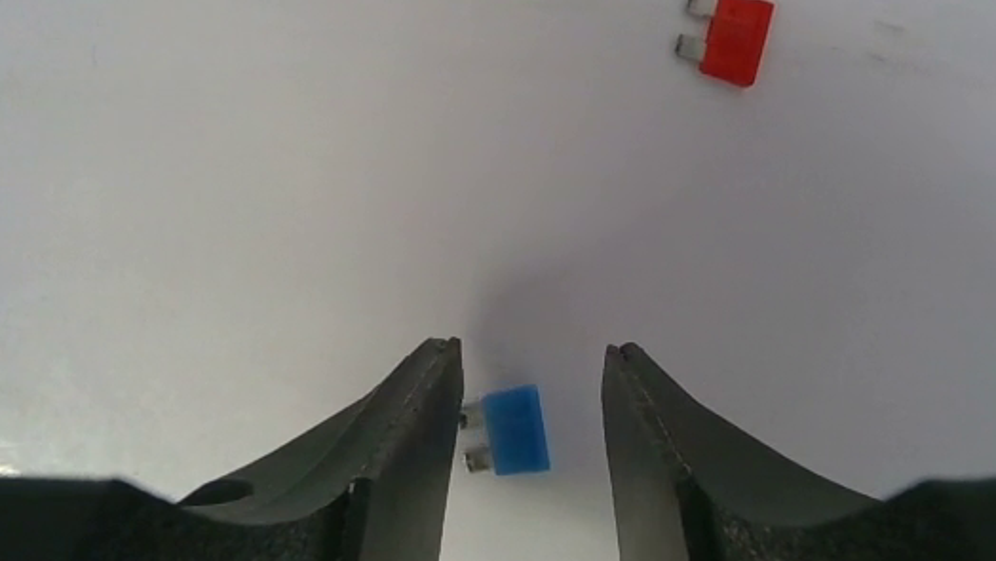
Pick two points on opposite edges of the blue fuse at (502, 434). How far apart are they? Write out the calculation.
Actual span: about 1.9 cm
Endpoints: (496, 391), (509, 474)
Apparent span = sqrt((509 - 496)^2 + (474 - 391)^2) = 84 px
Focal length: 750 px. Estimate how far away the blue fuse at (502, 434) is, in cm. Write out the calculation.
Depth = focal length * actual span / apparent span = 750 * 1.9 / 84 = 17.0 cm
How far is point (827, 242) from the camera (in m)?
0.18
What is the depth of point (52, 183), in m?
0.15
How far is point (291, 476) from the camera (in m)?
0.08
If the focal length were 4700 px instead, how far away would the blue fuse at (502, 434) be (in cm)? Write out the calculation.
Depth = focal length * actual span / apparent span = 4700 * 1.9 / 84 = 106.3 cm
